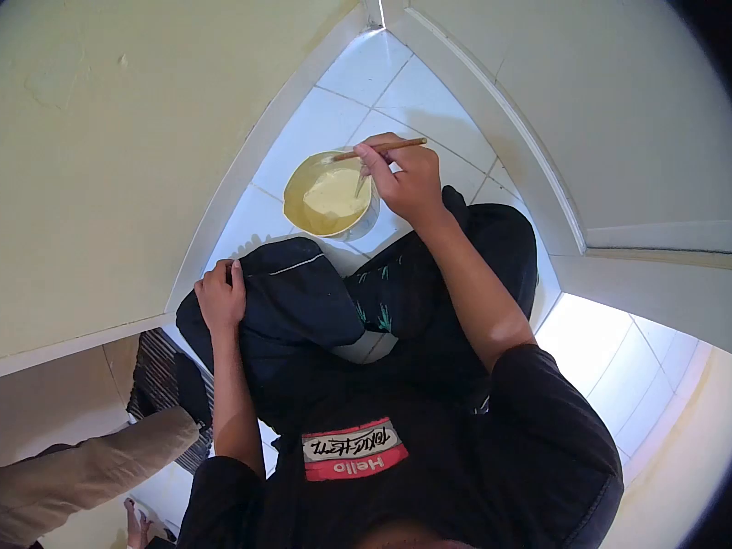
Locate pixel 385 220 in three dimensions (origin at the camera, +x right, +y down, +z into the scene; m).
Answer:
(0.042, -0.116, 0.598)

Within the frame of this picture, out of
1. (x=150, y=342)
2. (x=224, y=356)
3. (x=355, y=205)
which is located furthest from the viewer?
(x=150, y=342)

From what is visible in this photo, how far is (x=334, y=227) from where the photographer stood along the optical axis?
55.4 centimetres

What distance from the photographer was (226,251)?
2.108ft

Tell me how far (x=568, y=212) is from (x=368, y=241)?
417 millimetres

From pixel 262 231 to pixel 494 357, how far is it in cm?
54.9

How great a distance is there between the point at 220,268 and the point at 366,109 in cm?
47.1

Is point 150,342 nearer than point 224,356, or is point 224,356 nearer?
point 224,356

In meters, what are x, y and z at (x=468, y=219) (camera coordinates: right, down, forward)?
(0.166, -0.089, 0.428)

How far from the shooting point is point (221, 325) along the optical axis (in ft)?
1.417

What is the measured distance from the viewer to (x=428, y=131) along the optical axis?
56.6 centimetres

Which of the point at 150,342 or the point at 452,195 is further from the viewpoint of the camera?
the point at 150,342

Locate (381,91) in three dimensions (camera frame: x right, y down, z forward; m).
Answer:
(0.049, -0.435, 0.567)

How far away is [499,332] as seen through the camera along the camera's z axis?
35.2 cm

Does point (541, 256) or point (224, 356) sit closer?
point (224, 356)

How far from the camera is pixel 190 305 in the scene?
0.494 m

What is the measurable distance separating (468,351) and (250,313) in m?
0.388

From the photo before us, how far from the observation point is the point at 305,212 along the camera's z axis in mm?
557

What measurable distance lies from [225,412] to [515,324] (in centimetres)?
46.4

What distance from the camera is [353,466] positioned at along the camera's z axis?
0.264 m

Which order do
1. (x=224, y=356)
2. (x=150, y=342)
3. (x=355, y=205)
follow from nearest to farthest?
1. (x=224, y=356)
2. (x=355, y=205)
3. (x=150, y=342)

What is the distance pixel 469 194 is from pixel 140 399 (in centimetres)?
126.3

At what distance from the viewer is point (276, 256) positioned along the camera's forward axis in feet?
1.834
